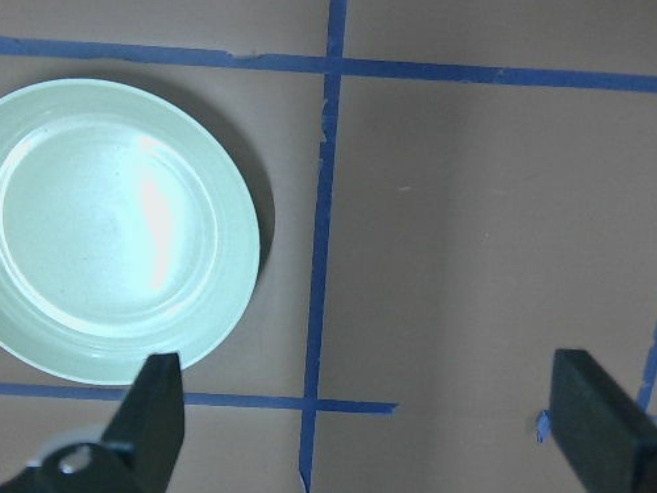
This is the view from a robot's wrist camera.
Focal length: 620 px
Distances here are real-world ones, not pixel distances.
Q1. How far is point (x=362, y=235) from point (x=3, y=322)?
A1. 239 mm

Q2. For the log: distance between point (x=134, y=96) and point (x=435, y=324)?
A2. 242 mm

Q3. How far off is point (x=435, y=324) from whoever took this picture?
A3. 423 mm

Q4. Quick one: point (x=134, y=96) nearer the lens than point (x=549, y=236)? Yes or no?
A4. yes

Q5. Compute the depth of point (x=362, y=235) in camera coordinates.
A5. 399 mm

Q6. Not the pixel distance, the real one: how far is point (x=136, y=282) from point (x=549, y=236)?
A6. 270 mm

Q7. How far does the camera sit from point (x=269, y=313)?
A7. 418 mm

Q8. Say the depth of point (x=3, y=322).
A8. 397 mm

